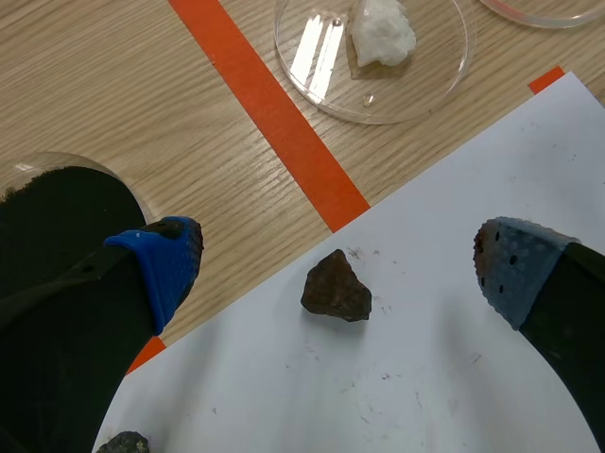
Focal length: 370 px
As far as I can tell, the dark rock at (337, 288) is 134 mm from the camera.
Between pixel (568, 403) and pixel (515, 104), the one closer to the camera is pixel (568, 403).
Looking at pixel (404, 372) and pixel (279, 26), the one further back is pixel (279, 26).
Looking through the camera, pixel (433, 193) is about 160 mm away.
Going straight from pixel (279, 26) to the dark rock at (337, 288) covers 126 mm.
The camera sees pixel (472, 348) at a depth of 148 mm.
Along the camera's viewing axis, pixel (325, 109) is 166 mm out.
